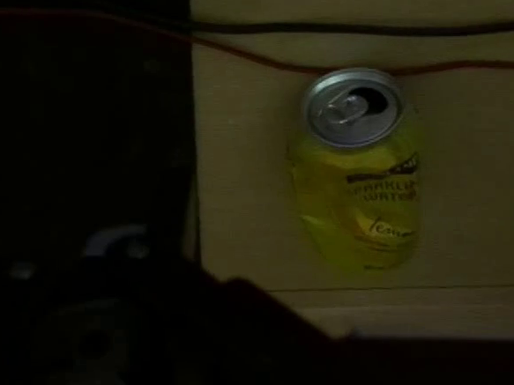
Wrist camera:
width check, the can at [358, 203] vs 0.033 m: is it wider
yes
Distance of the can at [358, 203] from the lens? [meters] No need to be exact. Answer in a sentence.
The camera is 0.35 m from the can at [358, 203].
